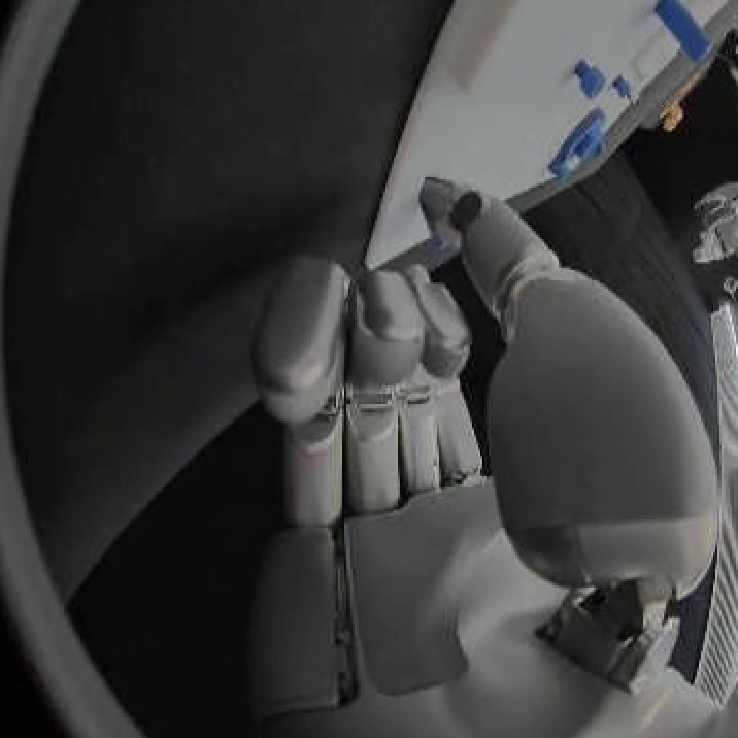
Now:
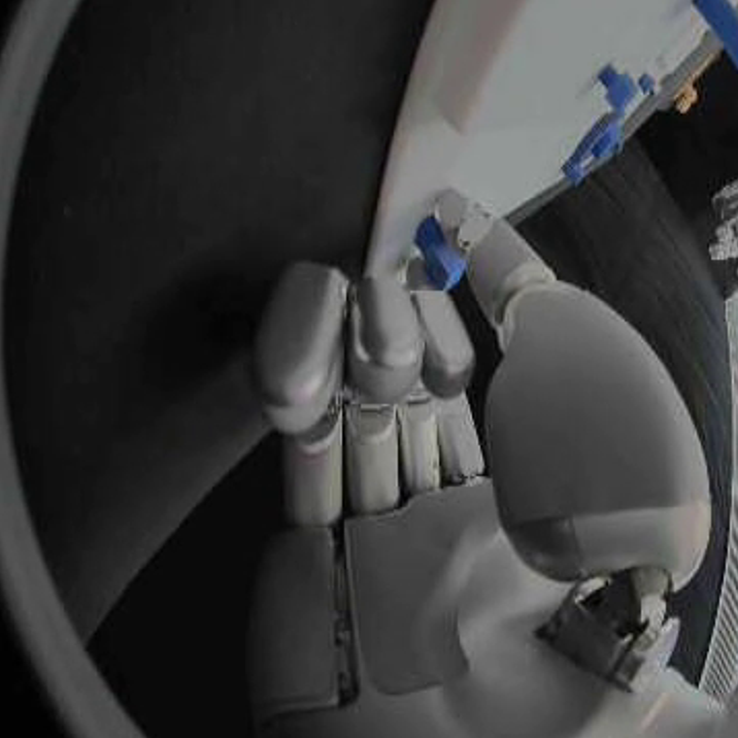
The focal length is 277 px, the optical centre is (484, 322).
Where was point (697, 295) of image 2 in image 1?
[682, 308]
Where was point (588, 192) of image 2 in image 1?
[575, 203]
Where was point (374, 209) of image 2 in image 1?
[390, 165]
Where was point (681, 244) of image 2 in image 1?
[666, 258]
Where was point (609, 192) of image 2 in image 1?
[596, 205]
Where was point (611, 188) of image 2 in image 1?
[598, 201]
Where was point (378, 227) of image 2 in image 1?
[392, 181]
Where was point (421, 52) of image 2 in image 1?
[442, 37]
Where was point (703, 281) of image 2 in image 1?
[688, 293]
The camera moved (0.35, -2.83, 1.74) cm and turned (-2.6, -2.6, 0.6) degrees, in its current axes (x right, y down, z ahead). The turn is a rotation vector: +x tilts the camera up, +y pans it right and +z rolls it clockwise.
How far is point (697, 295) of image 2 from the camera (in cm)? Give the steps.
In image 1: (682, 308)
Lens distortion: too large to triangulate
Estimated depth ≈ 164.1 cm
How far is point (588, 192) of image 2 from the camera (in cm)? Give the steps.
In image 1: (575, 203)
Lens distortion: too large to triangulate
Estimated depth ≈ 123.9 cm
